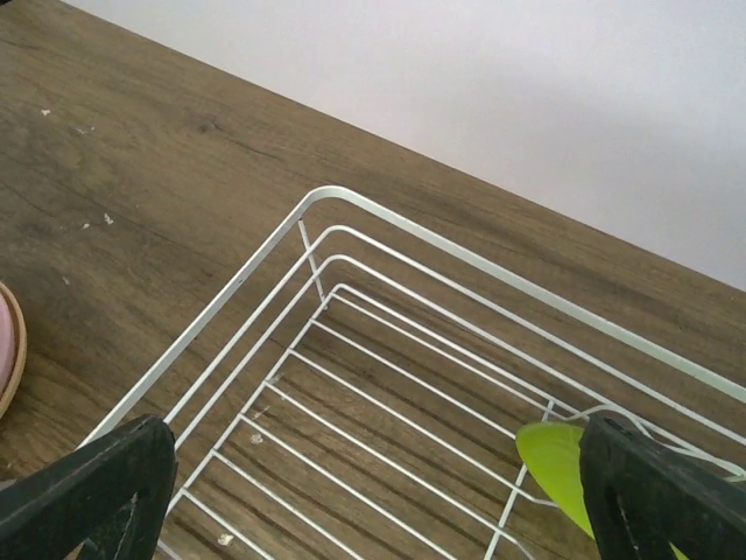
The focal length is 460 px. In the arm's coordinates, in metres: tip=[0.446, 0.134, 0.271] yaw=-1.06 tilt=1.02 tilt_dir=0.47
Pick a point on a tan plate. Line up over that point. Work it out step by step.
Tan plate: pixel (19, 323)
Going straight down, the gripper lands at: (353, 534)
Gap right in the picture ≈ -0.257 m
Gap up in the picture ≈ 0.133 m
Picture right, in the arm's axes = (cos(yaw), sin(yaw)) = (cos(-1.06), sin(-1.06)) = (0.489, -0.872)
Picture up, in the arm's axes = (-sin(yaw), cos(yaw)) = (0.872, 0.489)
Move = gap right × picture right + gap up × picture up = -0.257 × (0.489, -0.872) + 0.133 × (0.872, 0.489) = (-0.010, 0.289) m
New position = tip + move = (0.446, 0.134) + (-0.010, 0.289) = (0.436, 0.423) m
Distance to move = √((-0.010)² + 0.289²) = 0.289 m
Lined up to begin with (within 0.02 m)? 0.289 ≥ 0.02, so no
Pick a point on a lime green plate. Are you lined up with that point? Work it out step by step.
Lime green plate: pixel (548, 446)
Going straight down, the gripper lands at: (353, 534)
Gap right in the picture ≈ 0.112 m
Gap up in the picture ≈ 0.042 m
Picture right, in the arm's axes = (cos(yaw), sin(yaw)) = (cos(-1.06), sin(-1.06)) = (0.489, -0.872)
Picture up, in the arm's axes = (-sin(yaw), cos(yaw)) = (0.872, 0.489)
Move = gap right × picture right + gap up × picture up = 0.112 × (0.489, -0.872) + 0.042 × (0.872, 0.489) = (0.091, -0.077) m
New position = tip + move = (0.446, 0.134) + (0.091, -0.077) = (0.537, 0.057) m
Distance to move = √(0.091² + (-0.077)²) = 0.119 m
Lined up (within 0.02 m)? 0.119 ≥ 0.02, so no
